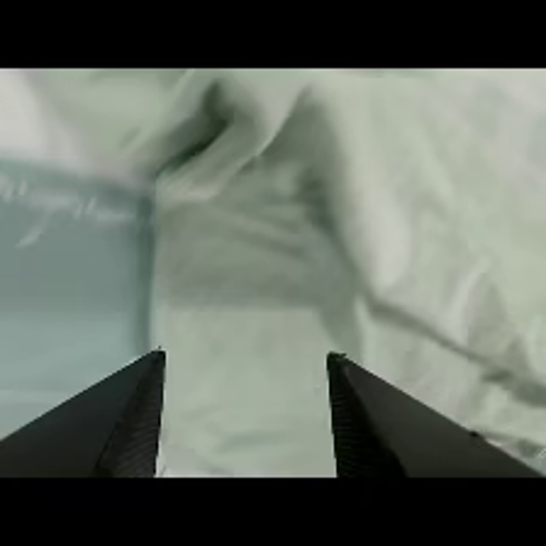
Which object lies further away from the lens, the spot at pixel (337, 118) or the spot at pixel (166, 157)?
the spot at pixel (337, 118)
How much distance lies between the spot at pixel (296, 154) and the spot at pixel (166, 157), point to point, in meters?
around 0.087 meters
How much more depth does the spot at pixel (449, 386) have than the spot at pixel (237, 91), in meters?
around 0.147 meters
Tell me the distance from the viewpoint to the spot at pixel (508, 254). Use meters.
around 0.496 meters
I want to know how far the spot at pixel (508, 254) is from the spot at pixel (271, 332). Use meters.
around 0.237 meters
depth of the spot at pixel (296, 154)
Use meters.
around 0.372 meters
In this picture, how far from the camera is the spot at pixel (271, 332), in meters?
around 0.388 meters
